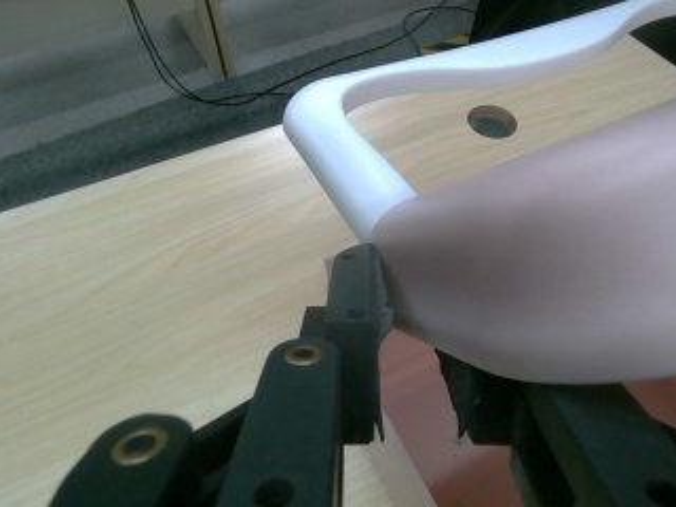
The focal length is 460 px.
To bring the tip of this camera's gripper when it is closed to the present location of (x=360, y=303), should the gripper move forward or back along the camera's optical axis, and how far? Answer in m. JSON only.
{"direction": "back", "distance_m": 0.032}

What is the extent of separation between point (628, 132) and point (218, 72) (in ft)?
5.084

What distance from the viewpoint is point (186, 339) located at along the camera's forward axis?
0.325 m

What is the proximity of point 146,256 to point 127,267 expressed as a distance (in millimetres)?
15

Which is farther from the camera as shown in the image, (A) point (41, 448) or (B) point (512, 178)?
(A) point (41, 448)

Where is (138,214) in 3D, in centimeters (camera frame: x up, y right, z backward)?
(3.2, -16.3, -38.6)

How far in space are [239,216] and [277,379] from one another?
0.329m

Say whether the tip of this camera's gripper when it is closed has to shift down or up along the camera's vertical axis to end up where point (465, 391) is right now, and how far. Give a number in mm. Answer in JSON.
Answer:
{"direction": "down", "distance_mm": 18}

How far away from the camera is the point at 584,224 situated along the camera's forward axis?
5.9 cm

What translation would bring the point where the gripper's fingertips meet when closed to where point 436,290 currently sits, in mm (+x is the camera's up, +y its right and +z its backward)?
(1, 2, 32)

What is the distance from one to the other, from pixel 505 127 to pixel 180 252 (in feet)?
1.063

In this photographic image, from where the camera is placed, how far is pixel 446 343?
0.082 m

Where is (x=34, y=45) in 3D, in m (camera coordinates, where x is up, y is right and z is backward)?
(0.530, -0.770, -1.205)

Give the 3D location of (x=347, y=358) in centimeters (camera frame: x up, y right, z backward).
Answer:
(-1.7, 0.2, -7.6)

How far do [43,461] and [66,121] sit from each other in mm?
1334

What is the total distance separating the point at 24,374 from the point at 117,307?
68mm

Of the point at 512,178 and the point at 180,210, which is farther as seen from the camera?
the point at 180,210

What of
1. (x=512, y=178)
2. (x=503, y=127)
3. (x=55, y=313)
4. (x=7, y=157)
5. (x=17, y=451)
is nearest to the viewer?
(x=512, y=178)

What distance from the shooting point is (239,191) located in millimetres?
399

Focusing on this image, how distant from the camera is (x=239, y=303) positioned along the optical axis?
0.340m

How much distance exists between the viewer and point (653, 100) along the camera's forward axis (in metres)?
0.466

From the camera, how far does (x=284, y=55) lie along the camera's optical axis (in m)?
1.532

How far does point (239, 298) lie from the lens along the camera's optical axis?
0.341 metres

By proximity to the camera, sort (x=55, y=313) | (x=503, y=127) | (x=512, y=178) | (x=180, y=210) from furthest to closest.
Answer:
(x=503, y=127) > (x=180, y=210) > (x=55, y=313) > (x=512, y=178)

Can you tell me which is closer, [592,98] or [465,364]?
[465,364]

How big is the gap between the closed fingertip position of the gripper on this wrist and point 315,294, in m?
0.234

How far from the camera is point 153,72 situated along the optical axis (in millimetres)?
1479
